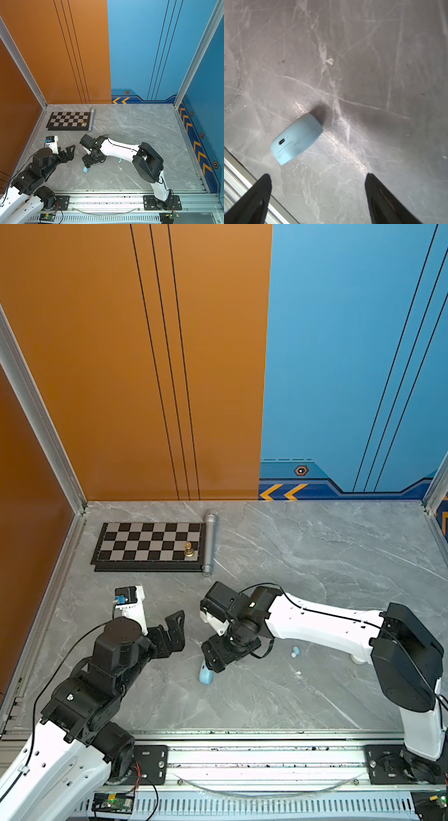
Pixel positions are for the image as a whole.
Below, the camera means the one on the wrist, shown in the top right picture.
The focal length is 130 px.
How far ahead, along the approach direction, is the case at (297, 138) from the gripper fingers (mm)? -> 27 mm.
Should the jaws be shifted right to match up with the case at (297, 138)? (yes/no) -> No.
